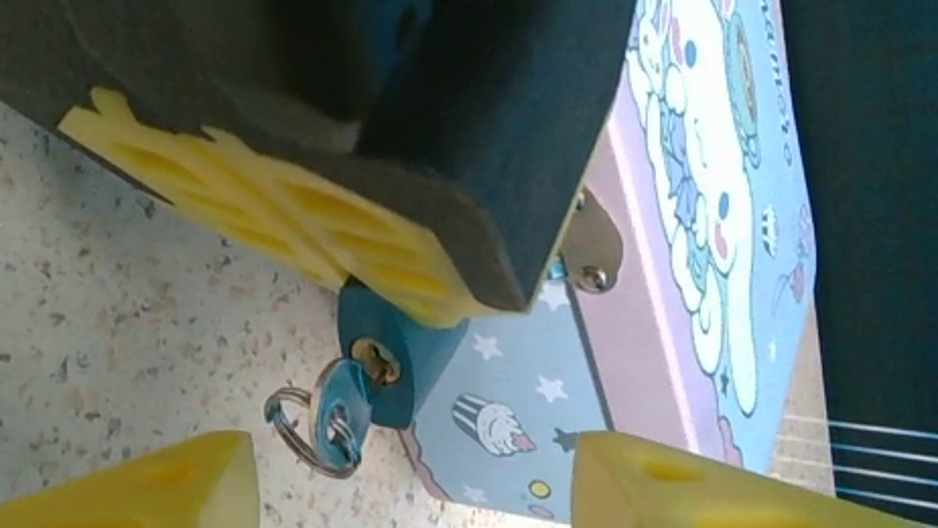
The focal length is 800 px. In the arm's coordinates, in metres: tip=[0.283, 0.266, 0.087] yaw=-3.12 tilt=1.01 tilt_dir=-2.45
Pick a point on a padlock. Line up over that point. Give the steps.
Padlock: at (372, 346)
Going straight down, the gripper lands at: (78, 397)
Gap right in the picture ≈ 0.001 m
Gap up in the picture ≈ 0.014 m
Picture right, in the arm's axes = (cos(yaw), sin(yaw)) = (cos(-3.12), sin(-3.12)) = (-1.000, -0.022)
Picture up, in the arm's axes = (-sin(yaw), cos(yaw)) = (0.022, -1.000)
Move = gap right × picture right + gap up × picture up = 0.001 × (-1.000, -0.022) + 0.014 × (0.022, -1.000) = (-0.001, -0.014) m
Goal = tip + move = (0.283, 0.266) + (-0.001, -0.014) = (0.282, 0.252) m
Length of the move = √((-0.001)² + (-0.014)²) = 0.014 m
Lined up to begin with (within 0.02 m)? 0.014 < 0.02, so yes
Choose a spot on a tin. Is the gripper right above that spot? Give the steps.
Tin: at (695, 187)
Going straight down, the gripper lands at: (78, 397)
Gap right in the picture ≈ 0.087 m
Gap up in the picture ≈ 0.038 m
Picture right, in the arm's axes = (cos(yaw), sin(yaw)) = (cos(-3.12), sin(-3.12)) = (-1.000, -0.022)
Picture up, in the arm's axes = (-sin(yaw), cos(yaw)) = (0.022, -1.000)
Move = gap right × picture right + gap up × picture up = 0.087 × (-1.000, -0.022) + 0.038 × (0.022, -1.000) = (-0.086, -0.040) m
Goal = tip + move = (0.283, 0.266) + (-0.086, -0.040) = (0.197, 0.226) m
Length of the move = √((-0.086)² + (-0.040)²) = 0.095 m
Lined up (within 0.02 m)? 0.095 ≥ 0.02, so no
